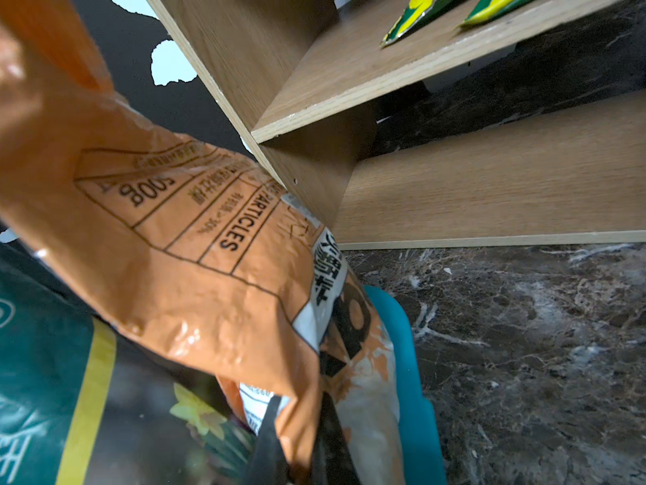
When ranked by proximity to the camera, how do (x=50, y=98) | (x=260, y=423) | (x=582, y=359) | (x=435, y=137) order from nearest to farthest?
(x=50, y=98) < (x=260, y=423) < (x=582, y=359) < (x=435, y=137)

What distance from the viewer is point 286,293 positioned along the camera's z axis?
0.08 meters

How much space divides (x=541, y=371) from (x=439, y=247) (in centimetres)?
12.0

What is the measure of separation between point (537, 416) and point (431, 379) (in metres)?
0.06

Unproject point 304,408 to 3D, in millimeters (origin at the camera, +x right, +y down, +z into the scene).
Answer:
(-5, 40, 69)

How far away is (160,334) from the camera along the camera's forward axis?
2.46 inches

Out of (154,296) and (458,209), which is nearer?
(154,296)

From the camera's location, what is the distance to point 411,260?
287 mm

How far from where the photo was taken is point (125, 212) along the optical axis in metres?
0.07

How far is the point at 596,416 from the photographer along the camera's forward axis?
0.562ft

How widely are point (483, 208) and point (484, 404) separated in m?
0.15

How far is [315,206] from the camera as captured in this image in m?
0.32

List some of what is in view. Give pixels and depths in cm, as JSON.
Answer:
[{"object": "orange fertilizer bag", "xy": [173, 235], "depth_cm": 7.4}]

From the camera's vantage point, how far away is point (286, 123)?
21.6cm

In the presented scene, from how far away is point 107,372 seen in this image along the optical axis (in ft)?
0.29

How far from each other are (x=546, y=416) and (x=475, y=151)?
234mm

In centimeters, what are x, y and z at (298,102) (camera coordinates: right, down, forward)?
(-2.1, -10.3, 21.6)

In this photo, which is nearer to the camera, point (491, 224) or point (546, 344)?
point (546, 344)
